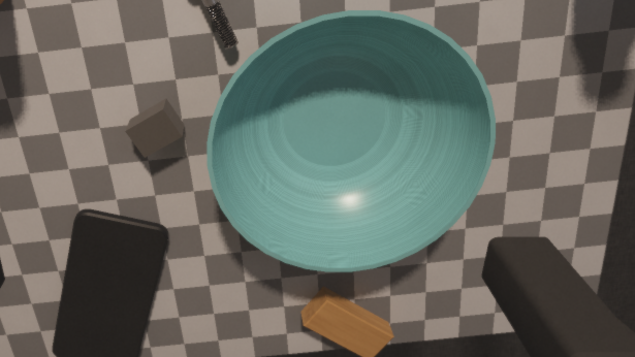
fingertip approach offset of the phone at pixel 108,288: 26 cm
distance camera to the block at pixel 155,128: 36 cm
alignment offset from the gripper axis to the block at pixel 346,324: right: 8 cm, down: 25 cm
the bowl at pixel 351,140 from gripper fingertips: 30 cm
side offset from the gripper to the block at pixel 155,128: left: 5 cm
